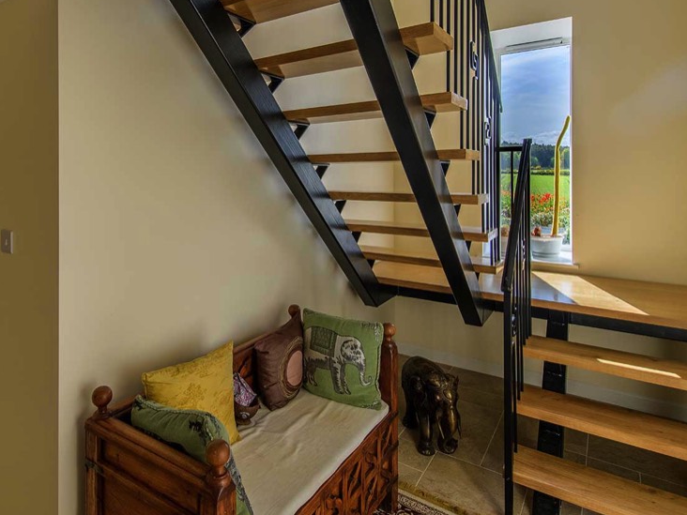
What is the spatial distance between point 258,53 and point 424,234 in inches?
49.9

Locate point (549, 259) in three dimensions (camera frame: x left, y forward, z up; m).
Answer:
(-1.47, 4.01, -0.02)

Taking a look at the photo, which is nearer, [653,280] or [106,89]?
[106,89]

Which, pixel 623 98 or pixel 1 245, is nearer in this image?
pixel 1 245

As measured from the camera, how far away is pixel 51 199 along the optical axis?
5.20 ft

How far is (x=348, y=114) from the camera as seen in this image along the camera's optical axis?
7.34 feet

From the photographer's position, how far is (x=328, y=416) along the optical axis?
7.60 ft

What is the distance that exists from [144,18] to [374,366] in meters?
1.81

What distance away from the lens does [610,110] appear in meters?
3.69

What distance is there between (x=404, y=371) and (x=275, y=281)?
3.28 feet

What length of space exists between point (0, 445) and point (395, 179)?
356 cm

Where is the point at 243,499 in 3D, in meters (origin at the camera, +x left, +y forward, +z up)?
(0.30, 1.48, -0.72)

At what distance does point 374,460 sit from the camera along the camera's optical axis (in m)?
2.33

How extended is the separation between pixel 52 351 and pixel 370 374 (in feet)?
4.67

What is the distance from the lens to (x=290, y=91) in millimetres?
2877

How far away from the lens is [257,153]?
260cm

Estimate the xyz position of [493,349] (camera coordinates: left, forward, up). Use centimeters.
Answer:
(-113, 420, -72)

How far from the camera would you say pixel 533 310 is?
3.17m

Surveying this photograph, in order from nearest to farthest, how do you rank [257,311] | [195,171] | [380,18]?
1. [380,18]
2. [195,171]
3. [257,311]

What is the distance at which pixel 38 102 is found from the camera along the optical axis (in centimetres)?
161

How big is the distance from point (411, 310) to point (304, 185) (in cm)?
220

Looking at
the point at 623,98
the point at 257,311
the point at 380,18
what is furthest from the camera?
the point at 623,98
